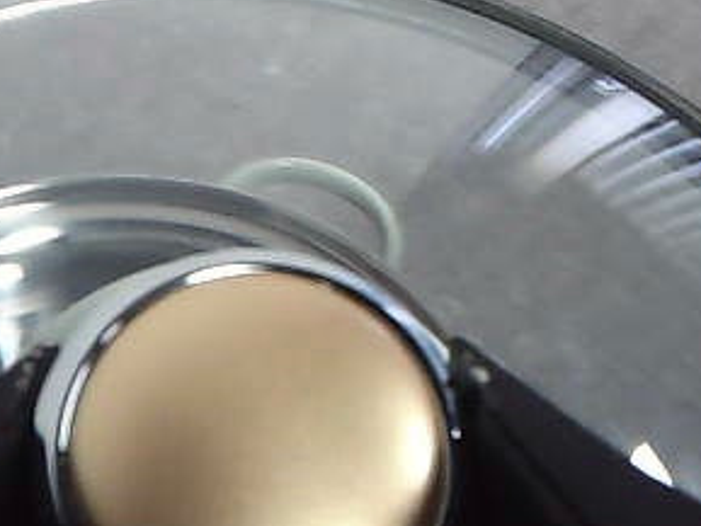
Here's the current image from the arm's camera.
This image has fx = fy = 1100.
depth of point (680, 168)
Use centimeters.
~19.9 centimeters

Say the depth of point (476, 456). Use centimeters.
~11.4 centimeters

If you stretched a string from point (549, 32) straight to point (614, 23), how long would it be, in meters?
~0.471 meters

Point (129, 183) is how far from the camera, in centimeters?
~19.2 centimeters

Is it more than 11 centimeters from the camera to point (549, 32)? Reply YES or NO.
YES

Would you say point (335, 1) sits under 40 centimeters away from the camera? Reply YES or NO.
YES

